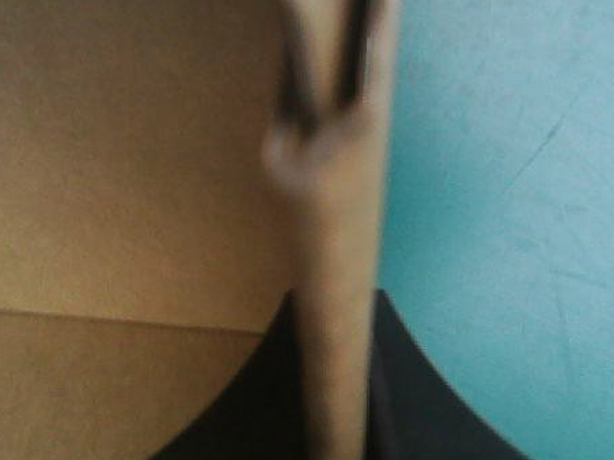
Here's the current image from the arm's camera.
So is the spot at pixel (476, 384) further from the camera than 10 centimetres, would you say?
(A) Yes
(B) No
A
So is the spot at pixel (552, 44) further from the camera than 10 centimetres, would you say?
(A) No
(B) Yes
B
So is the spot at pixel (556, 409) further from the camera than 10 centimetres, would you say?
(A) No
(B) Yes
B
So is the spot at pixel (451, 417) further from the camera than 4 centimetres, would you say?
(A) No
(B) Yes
B
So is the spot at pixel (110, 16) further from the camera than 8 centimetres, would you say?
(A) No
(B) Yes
B
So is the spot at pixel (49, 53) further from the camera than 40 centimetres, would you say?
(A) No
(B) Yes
A
